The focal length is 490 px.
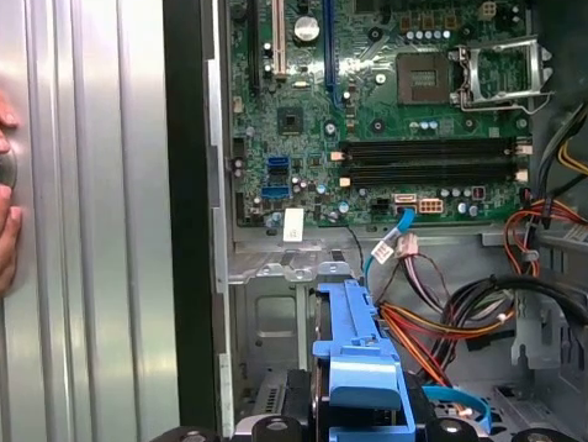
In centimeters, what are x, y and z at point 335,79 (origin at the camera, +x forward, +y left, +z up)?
(39.0, -3.4, 11.4)

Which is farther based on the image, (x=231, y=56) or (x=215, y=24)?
(x=231, y=56)

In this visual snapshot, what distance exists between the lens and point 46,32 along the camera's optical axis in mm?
422

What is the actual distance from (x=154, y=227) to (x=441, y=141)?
0.251 metres

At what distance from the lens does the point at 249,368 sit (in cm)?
42.2

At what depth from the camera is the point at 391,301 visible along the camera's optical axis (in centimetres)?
40.5

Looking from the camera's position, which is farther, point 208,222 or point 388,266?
point 388,266

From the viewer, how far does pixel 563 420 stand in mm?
351

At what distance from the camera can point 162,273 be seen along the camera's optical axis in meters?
0.427

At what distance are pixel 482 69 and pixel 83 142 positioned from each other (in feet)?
1.122

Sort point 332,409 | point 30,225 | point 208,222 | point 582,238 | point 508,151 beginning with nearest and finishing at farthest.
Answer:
point 332,409, point 208,222, point 582,238, point 508,151, point 30,225

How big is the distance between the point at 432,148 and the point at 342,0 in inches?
5.55

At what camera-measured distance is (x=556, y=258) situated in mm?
348

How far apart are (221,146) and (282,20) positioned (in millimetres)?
181

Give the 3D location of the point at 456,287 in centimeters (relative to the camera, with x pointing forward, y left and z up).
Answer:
(40.8, -13.8, -5.6)

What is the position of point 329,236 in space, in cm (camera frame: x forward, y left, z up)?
(40.3, -3.0, -1.3)

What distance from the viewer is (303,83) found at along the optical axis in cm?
39.1

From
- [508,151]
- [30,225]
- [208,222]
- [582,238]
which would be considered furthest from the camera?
[30,225]

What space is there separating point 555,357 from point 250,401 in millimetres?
234

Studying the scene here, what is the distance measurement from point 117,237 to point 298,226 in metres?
0.177

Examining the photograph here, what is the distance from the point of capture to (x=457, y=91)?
386 mm

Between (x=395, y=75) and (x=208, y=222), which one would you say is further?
(x=395, y=75)

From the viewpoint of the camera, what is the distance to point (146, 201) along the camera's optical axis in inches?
16.71
